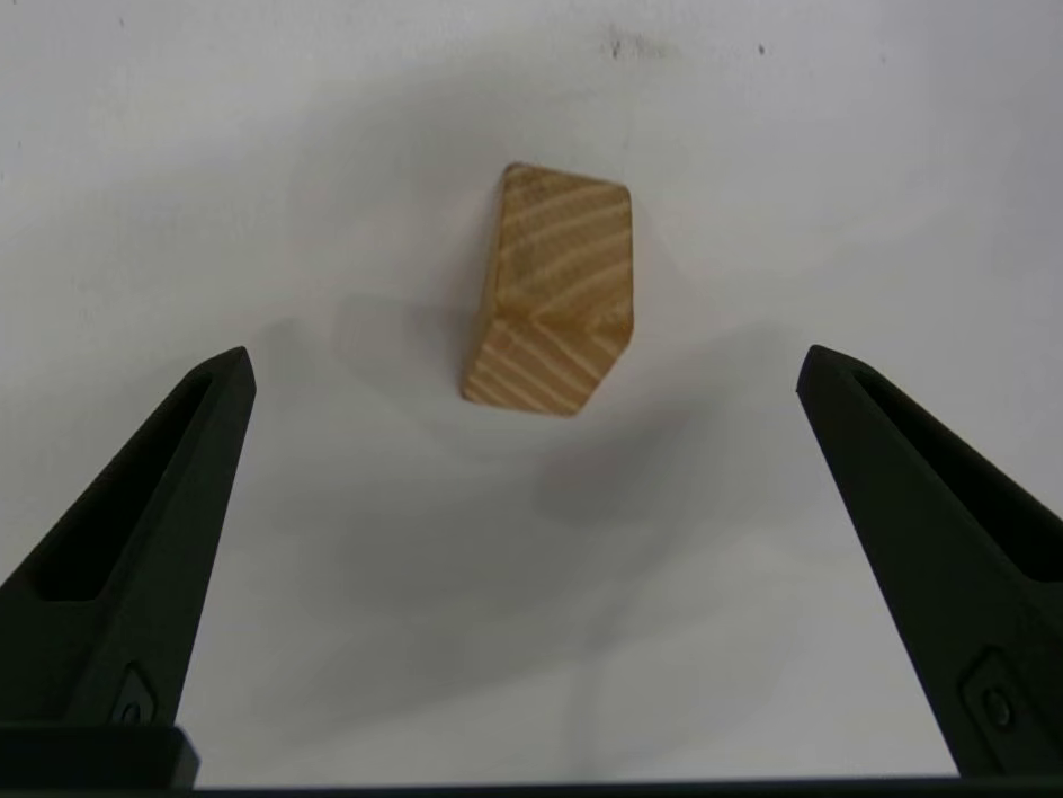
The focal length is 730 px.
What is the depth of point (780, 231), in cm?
14.8
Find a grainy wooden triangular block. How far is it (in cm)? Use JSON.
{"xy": [554, 289], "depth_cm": 12.7}
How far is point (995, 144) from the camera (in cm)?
14.5
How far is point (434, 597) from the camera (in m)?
0.17
